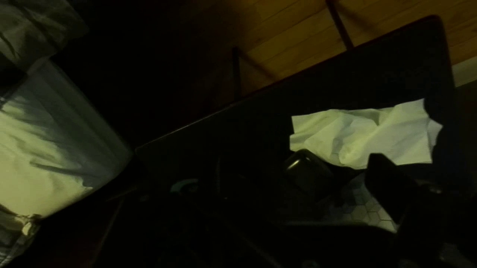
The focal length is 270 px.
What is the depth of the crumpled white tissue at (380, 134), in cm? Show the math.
True size ≈ 21.1 cm
Edge pixels: (289, 143), (440, 129)
Size in the image = √((440 - 289)² + (143 - 129)²) = 152 px
Depth = focal length × true size / size in the image = 270 × 21.1 / 152 = 37.5 cm
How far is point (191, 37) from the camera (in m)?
1.068
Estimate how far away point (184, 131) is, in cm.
43.7
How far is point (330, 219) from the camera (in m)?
0.441
